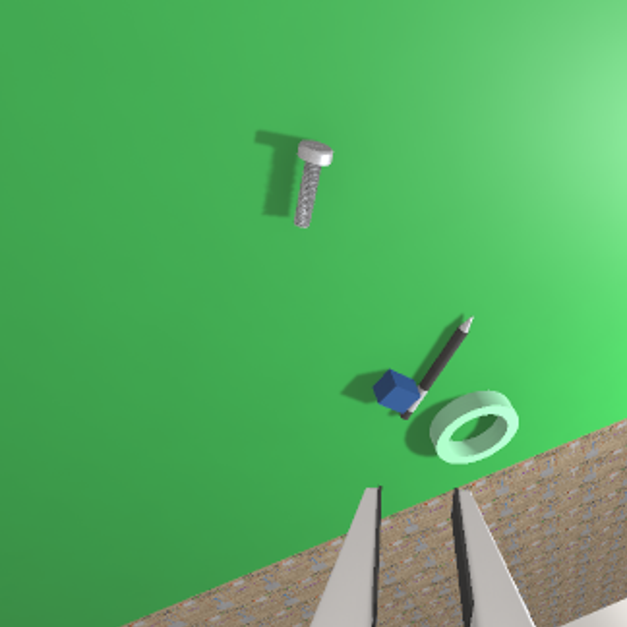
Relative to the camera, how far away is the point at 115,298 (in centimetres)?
39.3

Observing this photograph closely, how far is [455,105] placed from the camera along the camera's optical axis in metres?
0.337

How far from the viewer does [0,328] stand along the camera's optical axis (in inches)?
15.53

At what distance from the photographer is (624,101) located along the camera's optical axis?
350 millimetres

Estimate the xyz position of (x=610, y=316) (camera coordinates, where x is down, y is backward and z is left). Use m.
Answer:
(0.003, -0.494, -0.330)

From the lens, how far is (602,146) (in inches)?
14.57

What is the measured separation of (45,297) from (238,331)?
13.6 centimetres

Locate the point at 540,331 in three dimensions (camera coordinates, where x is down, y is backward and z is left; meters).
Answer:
(0.020, -0.490, -0.246)

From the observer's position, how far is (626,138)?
0.369 metres

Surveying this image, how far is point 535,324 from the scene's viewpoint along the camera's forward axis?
0.482 metres

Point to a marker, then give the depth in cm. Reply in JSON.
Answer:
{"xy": [440, 364], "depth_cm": 47.9}

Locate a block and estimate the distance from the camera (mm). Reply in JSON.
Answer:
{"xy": [395, 391], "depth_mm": 472}

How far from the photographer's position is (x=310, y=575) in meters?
2.212

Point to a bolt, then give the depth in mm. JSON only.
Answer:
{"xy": [308, 179], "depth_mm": 339}
